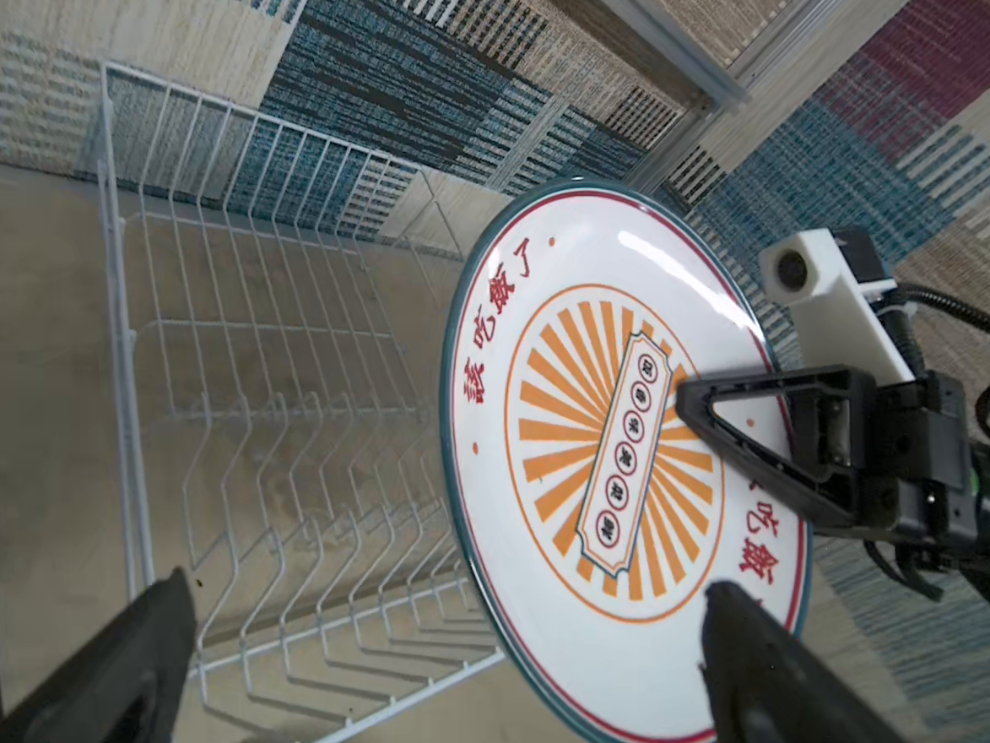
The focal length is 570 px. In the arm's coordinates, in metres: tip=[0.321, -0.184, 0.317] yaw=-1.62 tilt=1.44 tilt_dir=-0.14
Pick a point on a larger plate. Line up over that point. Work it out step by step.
Larger plate: at (603, 513)
Going straight down, the gripper lands: below the picture
Error right in the picture ≈ 0.105 m
Error up in the picture ≈ 0.081 m
Picture right, in the arm's axes = (cos(yaw), sin(yaw)) = (cos(-1.62), sin(-1.62)) = (-0.049, -0.999)
Picture up, in the arm's axes = (-sin(yaw), cos(yaw)) = (0.999, -0.049)
Move = error right × picture right + error up × picture up = 0.105 × (-0.049, -0.999) + 0.081 × (0.999, -0.049) = (0.076, -0.109) m
New position = tip + move = (0.321, -0.184) + (0.076, -0.109) = (0.397, -0.293) m
Distance to move = √(0.076² + (-0.109)²) = 0.133 m
Already lined up (within 0.02 m)? 0.133 ≥ 0.02, so no
